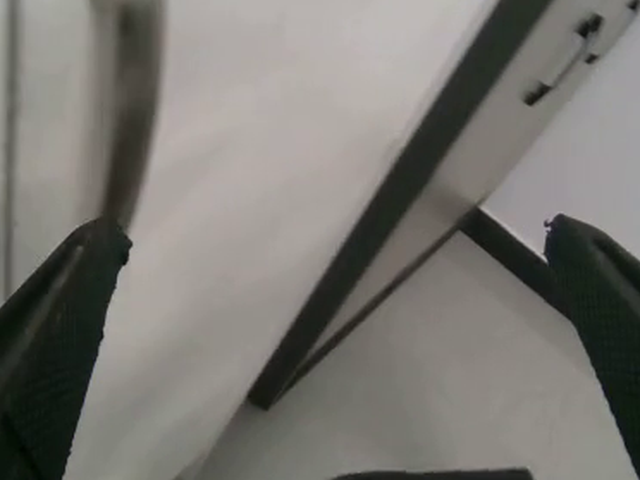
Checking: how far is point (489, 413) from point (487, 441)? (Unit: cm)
approx. 5.4 cm
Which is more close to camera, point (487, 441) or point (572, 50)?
point (572, 50)
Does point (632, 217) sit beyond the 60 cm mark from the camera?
yes
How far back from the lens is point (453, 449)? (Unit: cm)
approx. 92.0 cm
